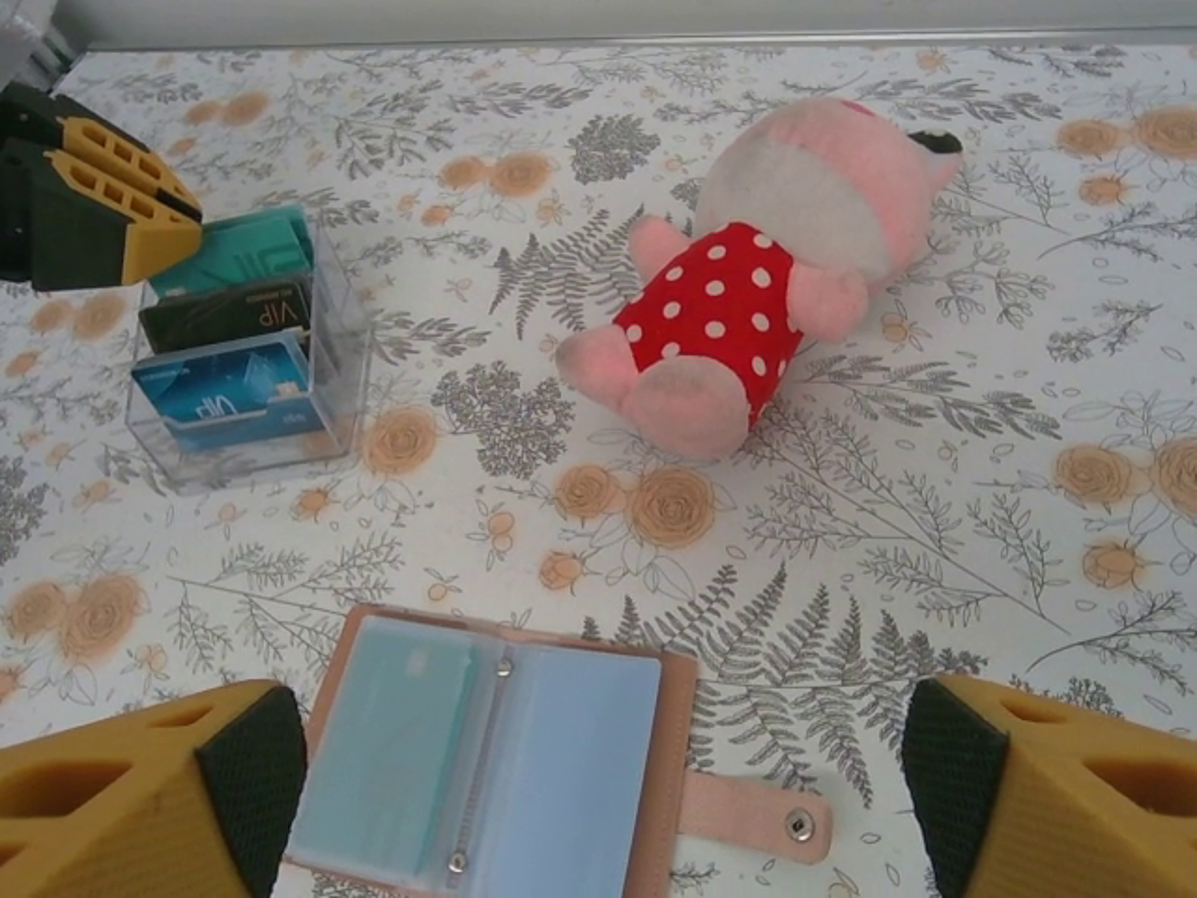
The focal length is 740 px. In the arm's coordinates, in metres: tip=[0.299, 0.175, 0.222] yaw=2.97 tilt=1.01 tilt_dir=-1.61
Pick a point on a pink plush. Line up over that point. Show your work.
Pink plush: at (816, 201)
Going straight down, the gripper lands at: (726, 824)
Offset right in the picture ≈ 0.063 m
Offset up in the picture ≈ 0.224 m
Picture right, in the arm's axes = (cos(yaw), sin(yaw)) = (cos(2.97), sin(2.97)) = (-0.985, 0.171)
Picture up, in the arm's axes = (-sin(yaw), cos(yaw)) = (-0.171, -0.985)
Move = offset right · picture right + offset up · picture up = 0.063 · (-0.985, 0.171) + 0.224 · (-0.171, -0.985) = (-0.100, -0.210) m
Target = tip + move = (0.299, 0.175) + (-0.100, -0.210) = (0.199, -0.035) m
Length of the move = √((-0.100)² + (-0.210)²) = 0.233 m
Lined up to begin with (within 0.02 m)? 0.233 ≥ 0.02, so no
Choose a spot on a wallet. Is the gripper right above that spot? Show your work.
Wallet: at (492, 758)
Going straight down, the gripper lands at: (726, 824)
Offset right in the picture ≈ -0.090 m
Offset up in the picture ≈ 0.025 m
Picture right, in the arm's axes = (cos(yaw), sin(yaw)) = (cos(2.97), sin(2.97)) = (-0.985, 0.171)
Picture up, in the arm's axes = (-sin(yaw), cos(yaw)) = (-0.171, -0.985)
Move = offset right · picture right + offset up · picture up = -0.090 · (-0.985, 0.171) + 0.025 · (-0.171, -0.985) = (0.084, -0.040) m
Target = tip + move = (0.299, 0.175) + (0.084, -0.040) = (0.383, 0.135) m
Length of the move = √(0.084² + (-0.040)²) = 0.093 m
Lined up (within 0.02 m)? 0.093 ≥ 0.02, so no
